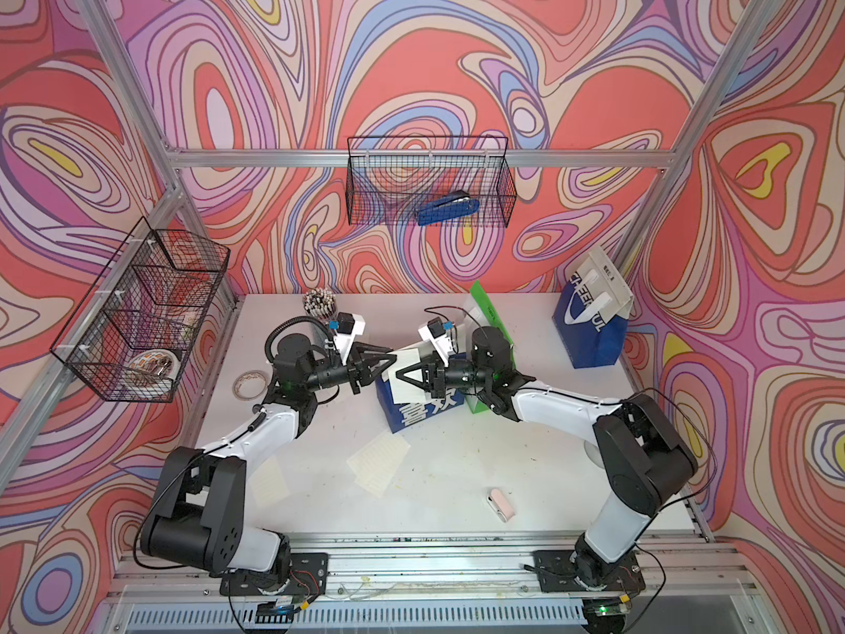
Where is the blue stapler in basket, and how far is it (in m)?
(459, 203), 0.905 m
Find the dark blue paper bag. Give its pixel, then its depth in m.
(586, 334), 0.958 m
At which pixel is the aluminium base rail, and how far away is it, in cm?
(434, 582), 74.3 cm
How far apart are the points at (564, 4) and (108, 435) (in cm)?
119.6
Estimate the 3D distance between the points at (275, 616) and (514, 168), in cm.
110.0
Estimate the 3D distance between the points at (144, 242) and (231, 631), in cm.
76.5
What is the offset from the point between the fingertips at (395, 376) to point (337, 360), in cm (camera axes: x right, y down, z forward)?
-10.9, -3.7, -6.4
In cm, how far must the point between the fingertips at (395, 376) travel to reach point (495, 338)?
21.8
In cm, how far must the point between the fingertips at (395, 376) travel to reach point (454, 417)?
23.4
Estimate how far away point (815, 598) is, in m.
0.63
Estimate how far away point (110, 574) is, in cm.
74.6
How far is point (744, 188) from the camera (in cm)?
74.5
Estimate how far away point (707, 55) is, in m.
0.77
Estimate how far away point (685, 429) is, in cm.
90.8
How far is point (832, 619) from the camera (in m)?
0.61
